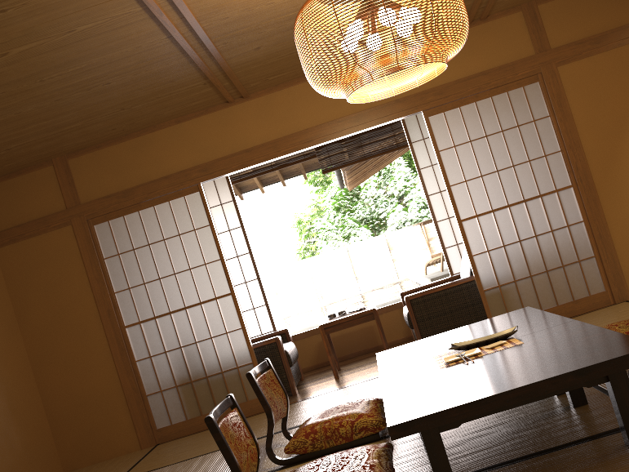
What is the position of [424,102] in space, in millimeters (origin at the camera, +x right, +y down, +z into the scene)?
(885, -1069, 5829)

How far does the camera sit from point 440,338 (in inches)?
169

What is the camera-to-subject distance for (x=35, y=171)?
6037 mm

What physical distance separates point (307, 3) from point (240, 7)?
1009 mm

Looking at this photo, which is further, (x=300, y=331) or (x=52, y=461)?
(x=300, y=331)

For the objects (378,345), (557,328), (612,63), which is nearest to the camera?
(557,328)

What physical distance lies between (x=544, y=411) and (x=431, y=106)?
3074mm

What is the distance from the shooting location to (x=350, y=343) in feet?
24.6

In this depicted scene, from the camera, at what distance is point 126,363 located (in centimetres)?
593

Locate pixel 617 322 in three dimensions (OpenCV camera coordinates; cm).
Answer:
(173, 50, 409)

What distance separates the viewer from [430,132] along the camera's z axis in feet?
19.2

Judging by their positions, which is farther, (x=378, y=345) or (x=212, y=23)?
(x=378, y=345)

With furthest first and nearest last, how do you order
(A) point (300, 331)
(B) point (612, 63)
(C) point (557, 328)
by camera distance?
(A) point (300, 331), (B) point (612, 63), (C) point (557, 328)

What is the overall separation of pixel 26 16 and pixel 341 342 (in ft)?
16.0

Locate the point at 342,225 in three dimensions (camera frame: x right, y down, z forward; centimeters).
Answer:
(69, -25, 1784)

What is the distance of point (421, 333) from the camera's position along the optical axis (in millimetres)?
6135

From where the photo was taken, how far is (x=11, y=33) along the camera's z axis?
3555 millimetres

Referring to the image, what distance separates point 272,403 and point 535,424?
153cm

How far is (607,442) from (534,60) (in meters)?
3.81

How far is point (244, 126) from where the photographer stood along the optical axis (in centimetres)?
593

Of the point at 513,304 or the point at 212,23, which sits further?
the point at 513,304

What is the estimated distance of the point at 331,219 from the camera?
63.2 ft

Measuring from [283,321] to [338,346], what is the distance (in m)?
4.42
